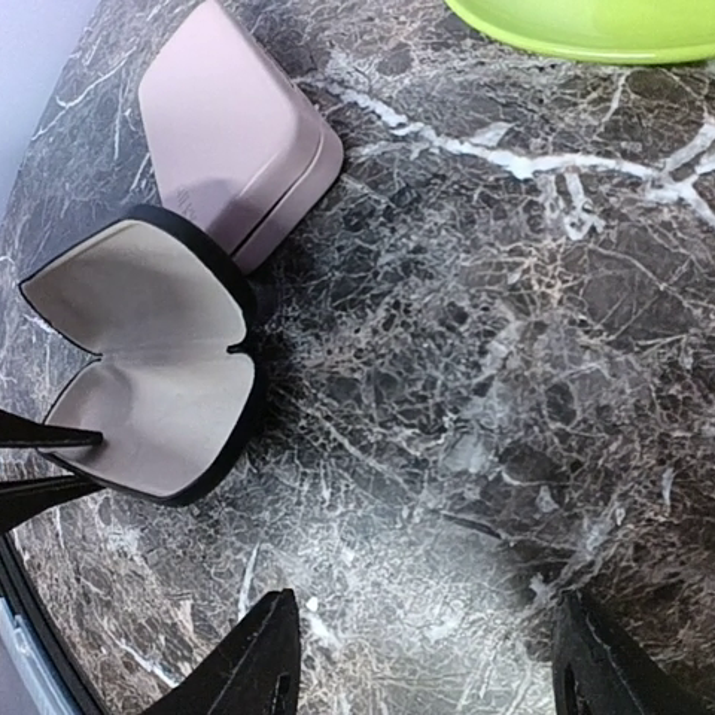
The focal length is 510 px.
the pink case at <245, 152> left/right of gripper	left
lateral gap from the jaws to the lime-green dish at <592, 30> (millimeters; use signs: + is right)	50
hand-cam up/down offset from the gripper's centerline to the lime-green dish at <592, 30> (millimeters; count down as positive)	-122
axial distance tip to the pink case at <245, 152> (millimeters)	108
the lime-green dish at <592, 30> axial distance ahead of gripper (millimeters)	94
